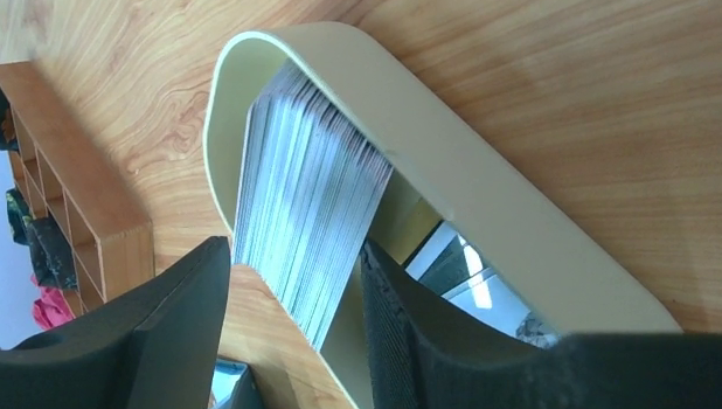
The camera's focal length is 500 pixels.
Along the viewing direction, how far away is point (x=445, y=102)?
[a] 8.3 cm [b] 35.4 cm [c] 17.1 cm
[c]
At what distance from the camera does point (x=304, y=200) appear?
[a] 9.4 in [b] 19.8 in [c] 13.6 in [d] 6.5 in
[d]
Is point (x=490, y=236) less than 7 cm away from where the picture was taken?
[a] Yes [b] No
[b]
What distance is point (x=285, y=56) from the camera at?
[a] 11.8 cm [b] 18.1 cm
[b]
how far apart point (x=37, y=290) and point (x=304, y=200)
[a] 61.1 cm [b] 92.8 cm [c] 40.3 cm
[b]
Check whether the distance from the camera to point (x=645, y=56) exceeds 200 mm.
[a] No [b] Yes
[a]
